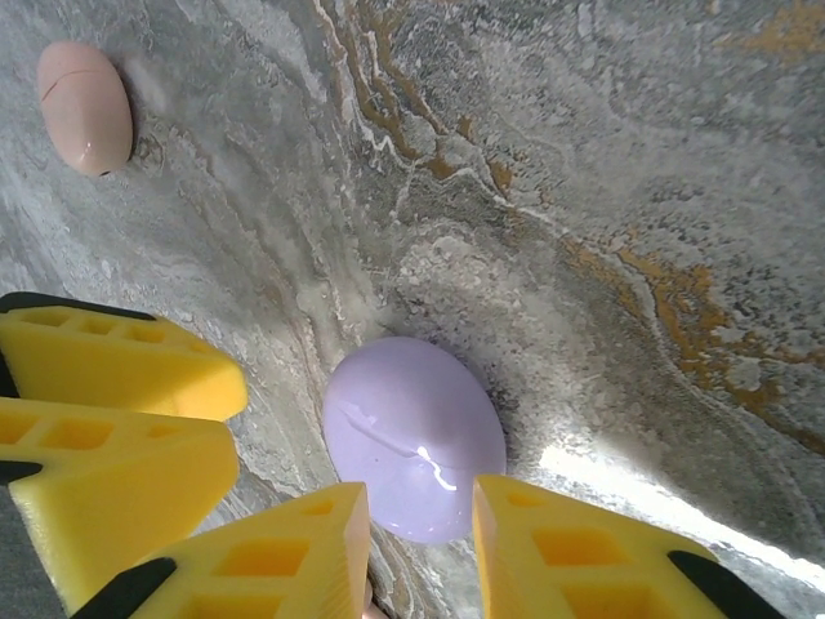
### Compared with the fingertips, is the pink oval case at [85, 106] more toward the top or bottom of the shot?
top

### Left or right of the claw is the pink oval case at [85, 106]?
left

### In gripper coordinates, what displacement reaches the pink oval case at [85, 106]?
left 0.121 m / up 0.061 m / forward 0.129 m

